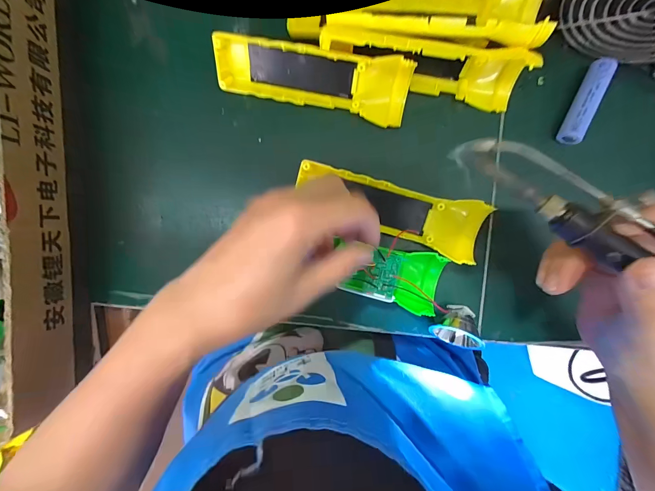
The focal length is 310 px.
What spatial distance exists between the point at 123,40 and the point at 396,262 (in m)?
0.321

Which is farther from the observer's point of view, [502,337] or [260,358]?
[260,358]

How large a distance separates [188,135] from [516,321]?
0.346 m

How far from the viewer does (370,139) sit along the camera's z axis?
0.891 ft

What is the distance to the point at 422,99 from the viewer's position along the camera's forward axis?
0.268m

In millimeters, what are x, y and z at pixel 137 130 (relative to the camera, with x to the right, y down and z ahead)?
(-174, -105, 279)

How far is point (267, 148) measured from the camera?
0.279 meters

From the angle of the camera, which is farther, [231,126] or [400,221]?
[400,221]

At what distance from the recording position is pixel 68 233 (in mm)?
268

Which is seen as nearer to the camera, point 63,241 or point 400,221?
point 63,241

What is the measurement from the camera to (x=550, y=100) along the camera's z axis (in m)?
0.263

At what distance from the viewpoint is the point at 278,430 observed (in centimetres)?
12.8

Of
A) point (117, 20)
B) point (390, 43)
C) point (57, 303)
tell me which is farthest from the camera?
point (117, 20)

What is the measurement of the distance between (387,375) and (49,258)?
28.3 cm

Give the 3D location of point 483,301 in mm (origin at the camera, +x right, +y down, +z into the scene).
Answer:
(141, 51, 277)

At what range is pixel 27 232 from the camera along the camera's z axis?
0.231 meters

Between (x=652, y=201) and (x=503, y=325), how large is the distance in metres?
0.161

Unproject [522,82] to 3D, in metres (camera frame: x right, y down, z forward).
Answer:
(0.169, -0.142, 0.266)

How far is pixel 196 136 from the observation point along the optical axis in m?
0.283

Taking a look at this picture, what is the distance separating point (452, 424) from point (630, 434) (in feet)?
0.522

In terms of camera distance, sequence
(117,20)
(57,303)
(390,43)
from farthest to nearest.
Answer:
(117,20) → (57,303) → (390,43)

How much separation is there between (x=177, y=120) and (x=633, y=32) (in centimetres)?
36.8

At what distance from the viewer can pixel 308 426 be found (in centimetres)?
13.0
